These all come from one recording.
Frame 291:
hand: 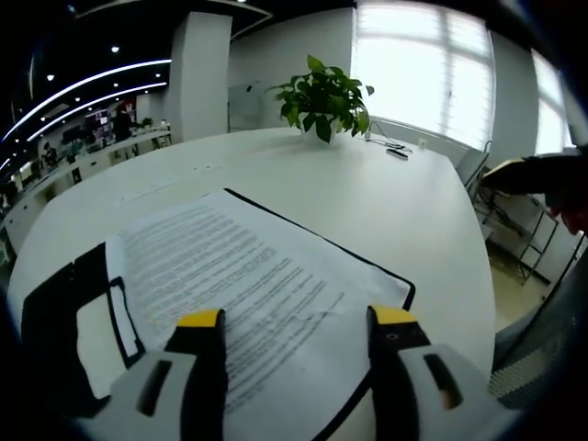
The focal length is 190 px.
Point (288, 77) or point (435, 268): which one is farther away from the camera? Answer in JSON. {"result": "point (288, 77)"}
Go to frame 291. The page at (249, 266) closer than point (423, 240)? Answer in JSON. {"result": true}
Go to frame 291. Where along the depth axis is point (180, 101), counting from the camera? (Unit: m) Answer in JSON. {"result_m": 1.81}
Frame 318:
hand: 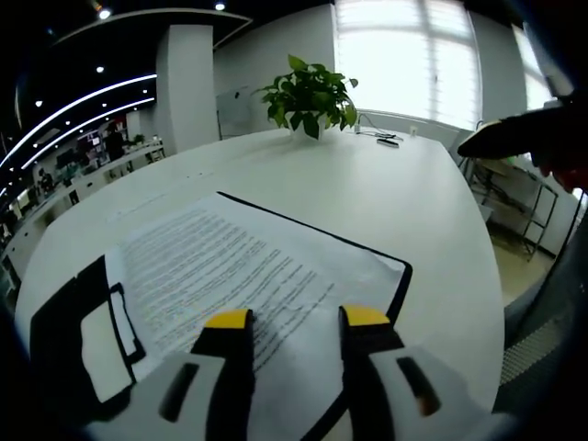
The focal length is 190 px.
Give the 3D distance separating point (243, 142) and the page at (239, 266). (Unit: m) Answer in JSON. {"result_m": 0.83}
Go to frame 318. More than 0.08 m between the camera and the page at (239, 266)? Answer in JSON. {"result": true}
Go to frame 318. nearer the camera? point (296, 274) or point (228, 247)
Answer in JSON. {"result": "point (296, 274)"}
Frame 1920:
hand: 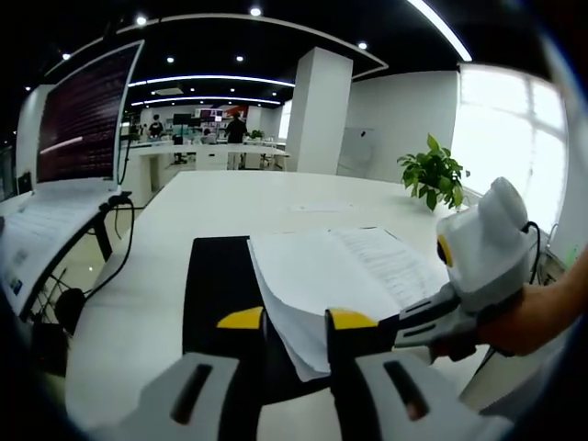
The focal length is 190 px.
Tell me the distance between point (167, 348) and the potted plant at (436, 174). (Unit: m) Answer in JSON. {"result_m": 1.05}
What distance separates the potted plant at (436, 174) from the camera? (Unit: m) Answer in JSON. {"result_m": 0.72}
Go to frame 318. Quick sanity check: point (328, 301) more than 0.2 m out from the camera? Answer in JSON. {"result": false}
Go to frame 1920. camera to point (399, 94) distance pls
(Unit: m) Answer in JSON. {"result_m": 2.36}
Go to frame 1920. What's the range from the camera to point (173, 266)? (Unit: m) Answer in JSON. {"result_m": 0.27}
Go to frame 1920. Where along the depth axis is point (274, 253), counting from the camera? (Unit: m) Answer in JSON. {"result_m": 0.35}
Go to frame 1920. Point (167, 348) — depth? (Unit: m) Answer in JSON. {"result_m": 0.14}
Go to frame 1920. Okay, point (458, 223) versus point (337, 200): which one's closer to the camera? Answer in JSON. {"result": "point (458, 223)"}
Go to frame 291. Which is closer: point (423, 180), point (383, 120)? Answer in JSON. {"result": "point (423, 180)"}
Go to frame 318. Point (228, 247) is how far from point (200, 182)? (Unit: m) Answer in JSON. {"result_m": 0.28}
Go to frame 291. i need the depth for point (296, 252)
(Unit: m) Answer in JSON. {"result_m": 0.18}
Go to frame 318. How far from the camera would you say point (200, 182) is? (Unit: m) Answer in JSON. {"result_m": 0.38}
